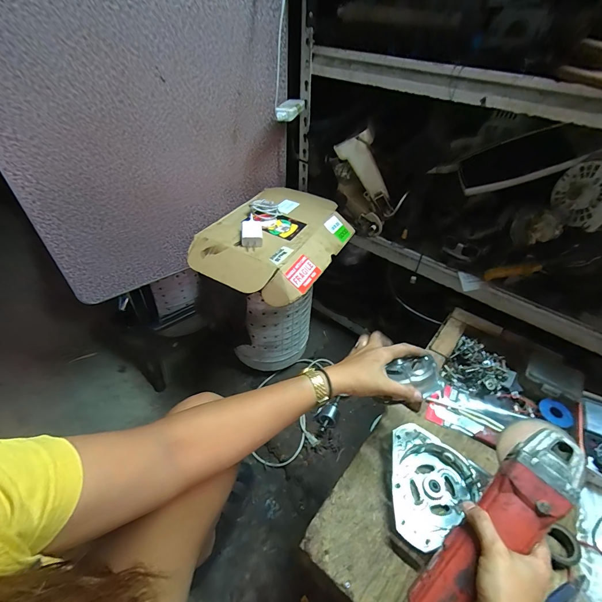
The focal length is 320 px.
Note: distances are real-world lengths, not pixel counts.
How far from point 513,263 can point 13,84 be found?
0.929m

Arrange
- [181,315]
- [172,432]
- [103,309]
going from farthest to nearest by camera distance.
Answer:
[103,309], [181,315], [172,432]

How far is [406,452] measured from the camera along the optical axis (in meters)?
0.537

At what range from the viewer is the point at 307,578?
67.3cm

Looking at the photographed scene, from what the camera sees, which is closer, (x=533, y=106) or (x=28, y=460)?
(x=28, y=460)

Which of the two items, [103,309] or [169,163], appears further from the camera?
[103,309]

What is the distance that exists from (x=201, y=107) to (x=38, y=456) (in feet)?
2.147

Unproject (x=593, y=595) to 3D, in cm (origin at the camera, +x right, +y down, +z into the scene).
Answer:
(38.3, 38.5, 42.4)

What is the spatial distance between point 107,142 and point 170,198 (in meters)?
0.164

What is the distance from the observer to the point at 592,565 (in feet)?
1.465

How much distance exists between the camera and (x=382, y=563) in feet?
1.471

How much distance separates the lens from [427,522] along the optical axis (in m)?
0.483

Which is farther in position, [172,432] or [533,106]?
[533,106]

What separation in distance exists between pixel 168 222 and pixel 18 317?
99.5cm

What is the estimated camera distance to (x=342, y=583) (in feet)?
1.416

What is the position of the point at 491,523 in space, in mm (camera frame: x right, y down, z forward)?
(199, 233, 339)

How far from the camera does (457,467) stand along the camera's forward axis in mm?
526

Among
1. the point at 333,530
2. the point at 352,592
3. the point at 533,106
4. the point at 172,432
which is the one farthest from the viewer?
the point at 533,106

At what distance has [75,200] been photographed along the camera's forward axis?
1.988ft

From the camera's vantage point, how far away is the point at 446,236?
30.57 inches

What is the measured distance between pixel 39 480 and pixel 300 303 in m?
0.661

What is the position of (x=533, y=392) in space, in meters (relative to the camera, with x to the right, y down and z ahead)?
(0.461, 0.182, 0.642)

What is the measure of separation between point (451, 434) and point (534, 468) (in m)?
0.235
